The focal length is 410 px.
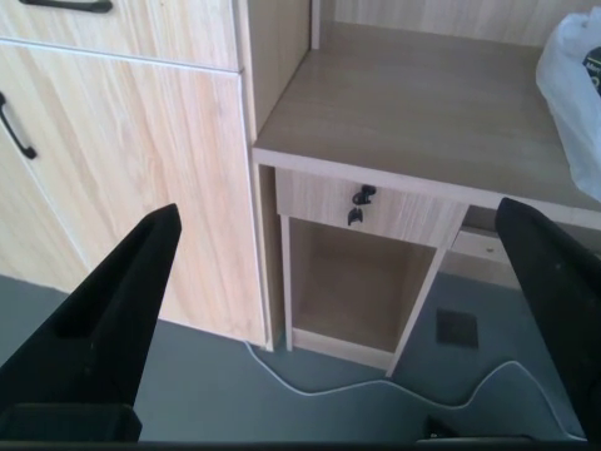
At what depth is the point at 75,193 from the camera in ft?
2.24

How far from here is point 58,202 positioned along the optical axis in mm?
714

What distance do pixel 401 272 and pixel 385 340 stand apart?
0.589ft

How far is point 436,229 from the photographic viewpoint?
568 millimetres

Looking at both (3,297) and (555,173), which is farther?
(3,297)

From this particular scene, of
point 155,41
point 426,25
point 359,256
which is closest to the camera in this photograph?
point 155,41

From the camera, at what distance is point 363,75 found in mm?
650

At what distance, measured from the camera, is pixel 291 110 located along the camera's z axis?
0.58 metres

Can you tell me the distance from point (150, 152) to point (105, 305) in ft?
1.73

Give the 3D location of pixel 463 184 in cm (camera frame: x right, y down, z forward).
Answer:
(19.5, -4.8, 49.6)

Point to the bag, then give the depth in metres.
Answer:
(599, 125), 0.473 metres

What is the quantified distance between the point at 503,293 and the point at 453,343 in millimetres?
207

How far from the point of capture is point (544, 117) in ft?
1.94

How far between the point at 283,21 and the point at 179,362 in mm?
750

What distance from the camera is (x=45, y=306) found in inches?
39.90

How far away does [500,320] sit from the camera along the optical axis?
3.341 feet

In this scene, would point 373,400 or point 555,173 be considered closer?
point 555,173

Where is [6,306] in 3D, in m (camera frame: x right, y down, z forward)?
(-0.726, 0.200, 1.002)
